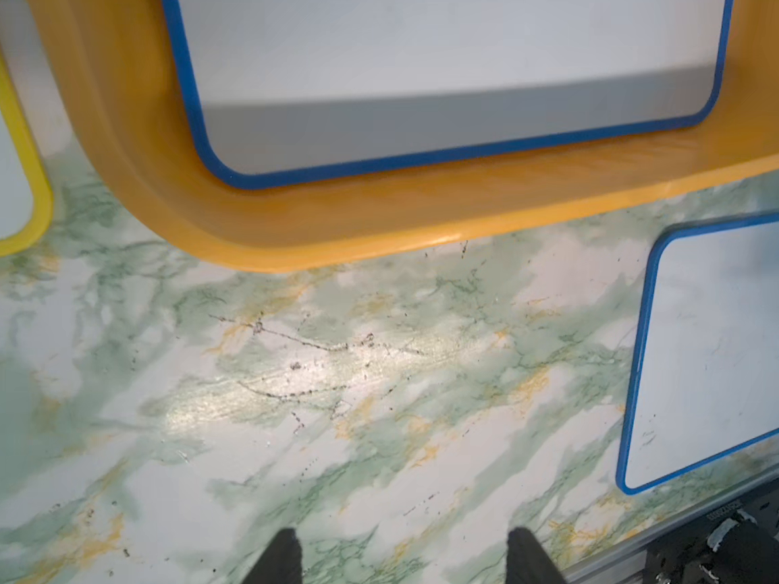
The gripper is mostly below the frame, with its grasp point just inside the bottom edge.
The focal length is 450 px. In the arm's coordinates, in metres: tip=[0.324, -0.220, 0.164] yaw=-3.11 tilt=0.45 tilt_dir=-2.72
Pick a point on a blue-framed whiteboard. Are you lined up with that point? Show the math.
Blue-framed whiteboard: at (393, 41)
Spot straight below the gripper: (271, 319)
Offset right in the image ≈ 0.060 m
Offset up in the image ≈ 0.116 m
Image right, in the arm's axes = (cos(yaw), sin(yaw)) = (cos(-3.11), sin(-3.11)) = (-1.000, -0.032)
Image up, in the arm's axes = (-sin(yaw), cos(yaw)) = (0.032, -1.000)
Move = offset right × image right + offset up × image up = 0.060 × (-1.000, -0.032) + 0.116 × (0.032, -1.000) = (-0.056, -0.118) m
Target = tip + move = (0.324, -0.220) + (-0.056, -0.118) = (0.268, -0.338) m
Distance to move = √((-0.056)² + (-0.118)²) = 0.131 m
Lined up (within 0.02 m)? 0.131 ≥ 0.02, so no
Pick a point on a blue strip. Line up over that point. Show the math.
Blue strip: at (335, 170)
Spot straight below the gripper: (271, 319)
Offset right in the image ≈ 0.032 m
Offset up in the image ≈ 0.066 m
Image right, in the arm's axes = (cos(yaw), sin(yaw)) = (cos(-3.11), sin(-3.11)) = (-1.000, -0.032)
Image up, in the arm's axes = (-sin(yaw), cos(yaw)) = (0.032, -1.000)
Move = offset right × image right + offset up × image up = 0.032 × (-1.000, -0.032) + 0.066 × (0.032, -1.000) = (-0.030, -0.067) m
Target = tip + move = (0.324, -0.220) + (-0.030, -0.067) = (0.294, -0.287) m
Distance to move = √((-0.030)² + (-0.067)²) = 0.073 m
Lined up before moving (within 0.02 m)? 0.073 ≥ 0.02, so no
